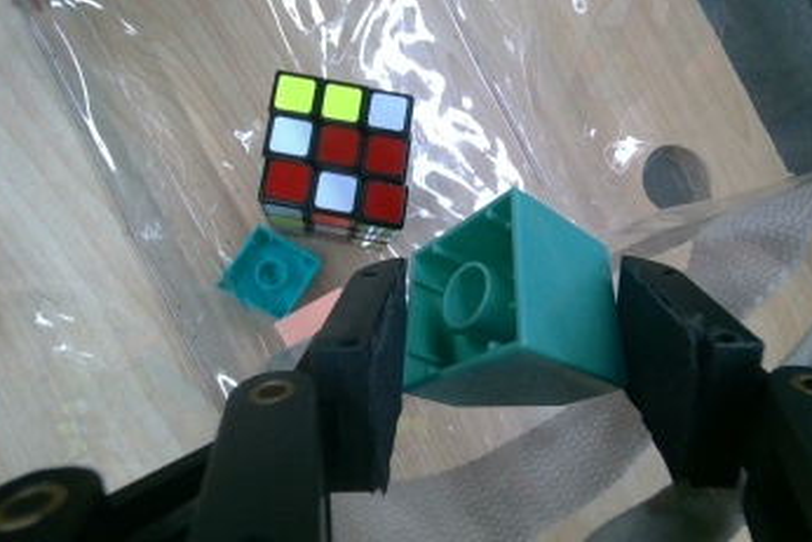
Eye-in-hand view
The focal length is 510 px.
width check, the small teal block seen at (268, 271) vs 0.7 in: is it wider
Yep.
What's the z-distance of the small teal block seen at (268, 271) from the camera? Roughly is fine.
0.24 m.
